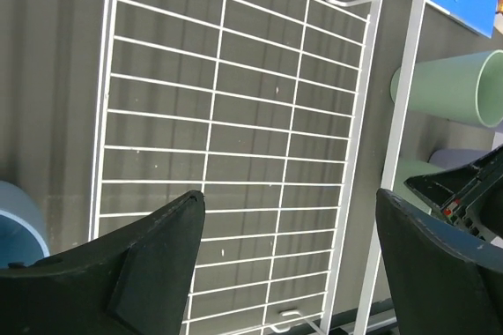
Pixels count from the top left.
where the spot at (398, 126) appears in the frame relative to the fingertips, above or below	above
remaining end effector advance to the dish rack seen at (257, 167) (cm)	15
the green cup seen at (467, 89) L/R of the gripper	right
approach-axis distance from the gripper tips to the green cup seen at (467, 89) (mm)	217
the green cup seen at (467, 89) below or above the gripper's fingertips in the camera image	above
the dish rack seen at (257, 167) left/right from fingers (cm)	left: 3
